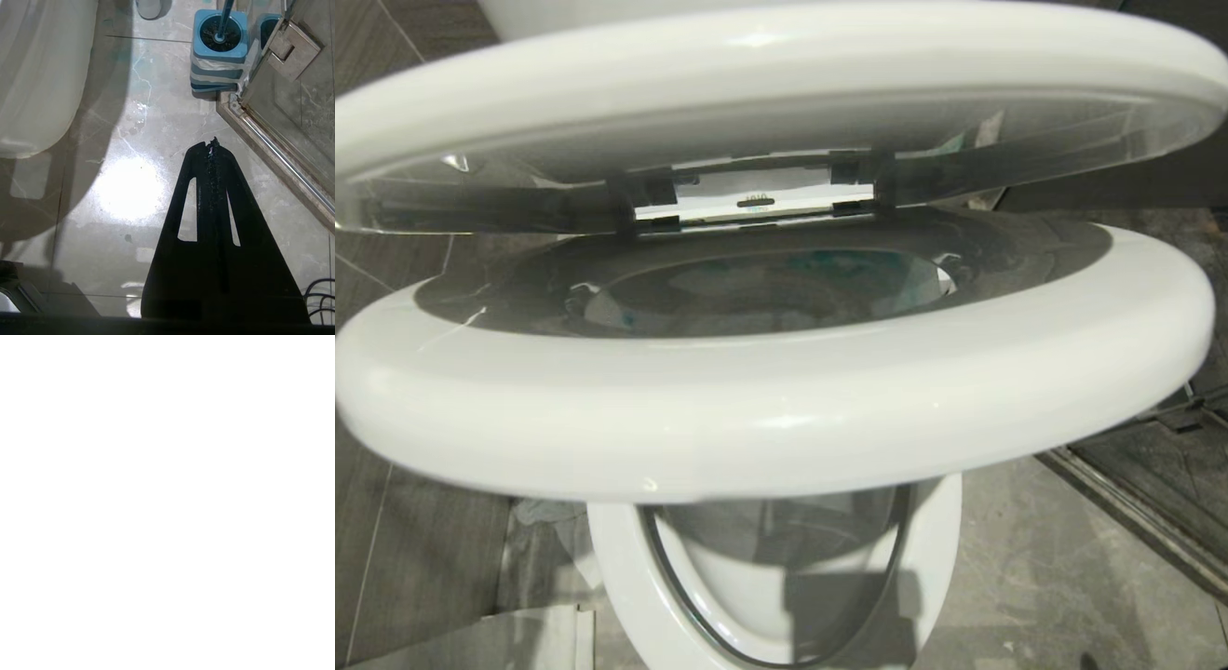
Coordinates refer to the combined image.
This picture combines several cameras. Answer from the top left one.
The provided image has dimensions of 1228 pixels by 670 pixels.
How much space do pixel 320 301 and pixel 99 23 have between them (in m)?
0.809

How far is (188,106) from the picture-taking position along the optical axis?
2.351ft

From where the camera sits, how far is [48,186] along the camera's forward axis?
665mm

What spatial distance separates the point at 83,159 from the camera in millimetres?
681

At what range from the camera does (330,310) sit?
615 mm

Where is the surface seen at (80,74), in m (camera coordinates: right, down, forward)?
(-0.192, -0.206, 0.684)

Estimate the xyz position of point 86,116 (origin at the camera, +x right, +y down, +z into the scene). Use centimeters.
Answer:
(-18.3, -11.6, 70.2)

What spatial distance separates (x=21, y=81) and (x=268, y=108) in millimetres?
413

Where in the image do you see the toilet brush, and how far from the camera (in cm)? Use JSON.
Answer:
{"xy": [223, 23], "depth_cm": 53.5}

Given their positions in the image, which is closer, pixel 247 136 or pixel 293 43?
pixel 293 43

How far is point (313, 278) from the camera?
24.99 inches

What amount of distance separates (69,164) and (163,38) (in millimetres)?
377

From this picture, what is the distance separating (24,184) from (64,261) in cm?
18.6

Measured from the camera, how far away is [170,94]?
720 millimetres

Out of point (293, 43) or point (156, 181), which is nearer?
point (293, 43)

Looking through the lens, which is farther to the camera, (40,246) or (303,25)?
(40,246)

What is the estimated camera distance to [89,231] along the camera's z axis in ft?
2.130

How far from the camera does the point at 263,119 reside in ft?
2.019
